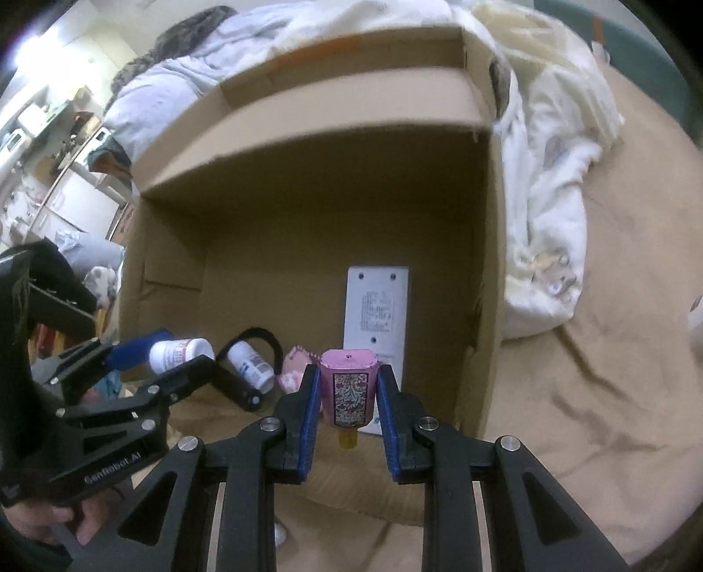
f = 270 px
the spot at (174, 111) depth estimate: 33 centimetres.
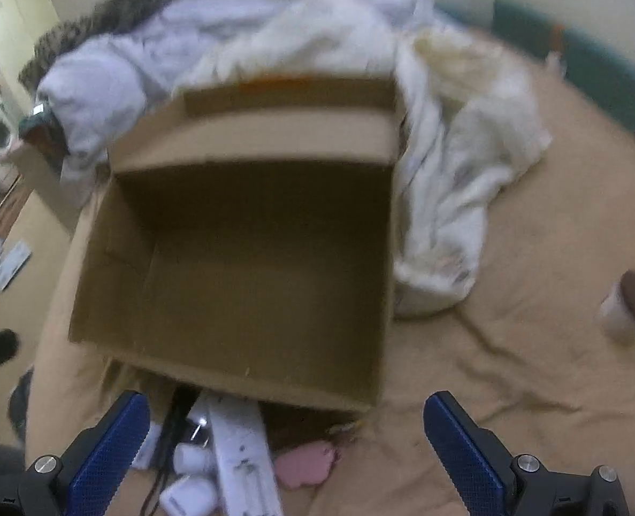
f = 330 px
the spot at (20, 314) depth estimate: 96 centimetres.
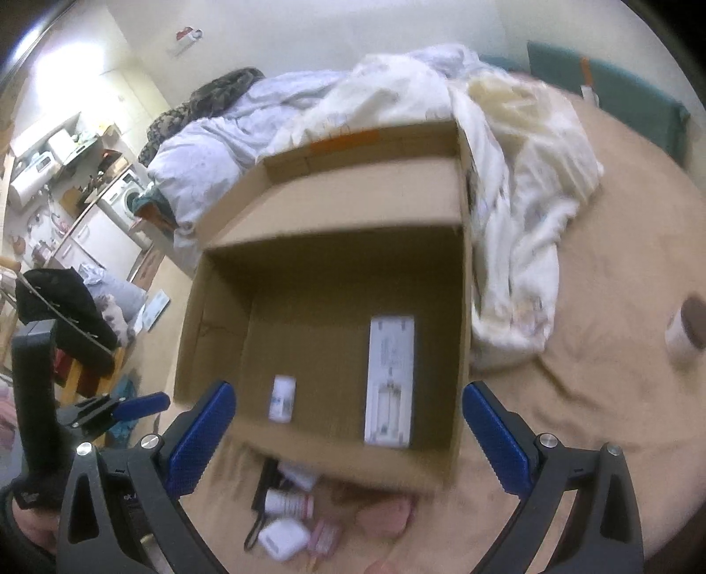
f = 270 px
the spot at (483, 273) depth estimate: 26 centimetres.
